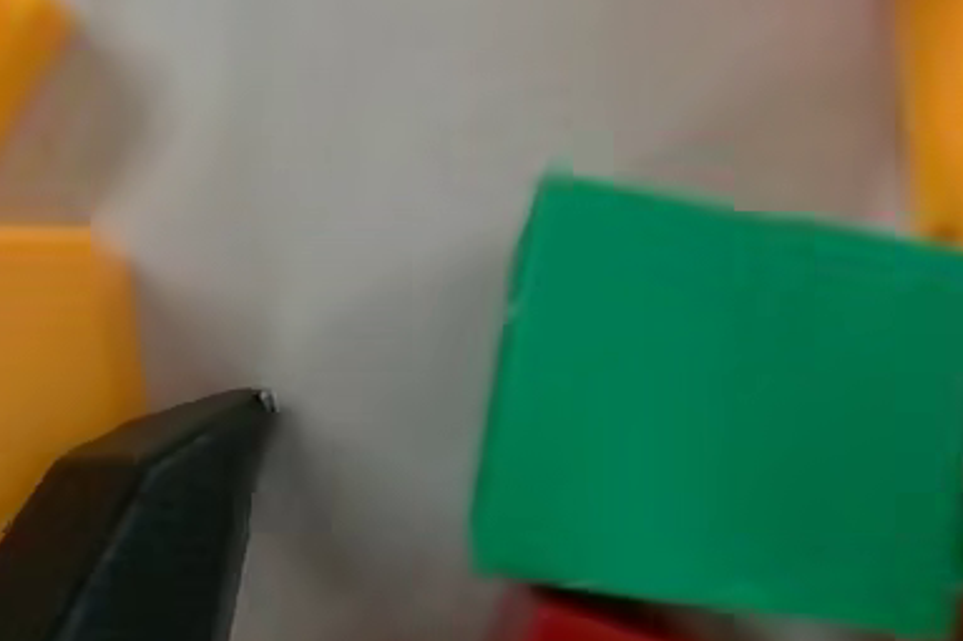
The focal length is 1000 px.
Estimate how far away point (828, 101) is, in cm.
10.7
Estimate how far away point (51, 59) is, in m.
0.100
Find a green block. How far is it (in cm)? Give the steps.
Position in the image: (737, 395)
Edge pixels: (710, 607), (776, 218)
Size in pixels = √((776 − 710)² + (607 − 218)²) = 395 px
Physical size ≈ 3.2 cm
Distance from the camera = focal length × physical size / size in pixels = 1000 × 3.2 / 395 = 8.1 cm
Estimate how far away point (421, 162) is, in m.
0.103
